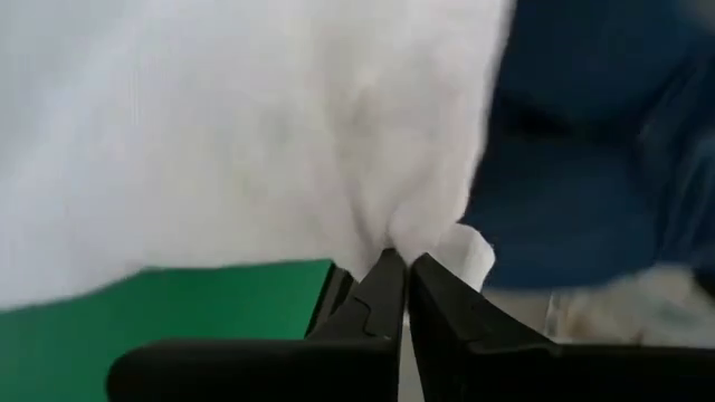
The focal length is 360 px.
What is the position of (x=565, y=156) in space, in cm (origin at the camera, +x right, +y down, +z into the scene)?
(23.5, -5.5, 41.0)

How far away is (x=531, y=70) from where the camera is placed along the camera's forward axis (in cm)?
39.4

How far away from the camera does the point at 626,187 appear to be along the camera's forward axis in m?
0.411

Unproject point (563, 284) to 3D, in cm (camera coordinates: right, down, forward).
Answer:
(22.9, 9.0, 40.5)

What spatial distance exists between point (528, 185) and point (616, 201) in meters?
0.110

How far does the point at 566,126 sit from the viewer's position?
0.434 m

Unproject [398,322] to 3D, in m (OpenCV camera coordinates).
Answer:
(0.007, 0.021, 0.065)

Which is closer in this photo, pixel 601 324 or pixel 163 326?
pixel 163 326

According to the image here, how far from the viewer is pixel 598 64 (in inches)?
15.18

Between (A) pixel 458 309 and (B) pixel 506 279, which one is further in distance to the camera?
(B) pixel 506 279

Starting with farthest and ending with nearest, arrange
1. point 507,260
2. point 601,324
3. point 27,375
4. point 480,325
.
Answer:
1. point 601,324
2. point 507,260
3. point 27,375
4. point 480,325

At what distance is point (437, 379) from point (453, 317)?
0.016m

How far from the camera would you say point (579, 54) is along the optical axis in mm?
381

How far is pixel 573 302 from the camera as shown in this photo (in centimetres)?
157.9

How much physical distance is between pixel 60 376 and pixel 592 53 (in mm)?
494

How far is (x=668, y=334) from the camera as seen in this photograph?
1.412 metres

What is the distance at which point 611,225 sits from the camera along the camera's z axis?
40.3 centimetres

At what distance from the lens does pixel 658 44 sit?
1.257 ft

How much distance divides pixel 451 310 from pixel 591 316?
5.961 feet

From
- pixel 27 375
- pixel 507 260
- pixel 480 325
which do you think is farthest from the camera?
pixel 507 260

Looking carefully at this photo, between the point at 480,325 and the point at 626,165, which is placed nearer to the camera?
the point at 480,325

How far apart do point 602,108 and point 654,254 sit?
0.605 ft

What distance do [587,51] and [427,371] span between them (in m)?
0.426
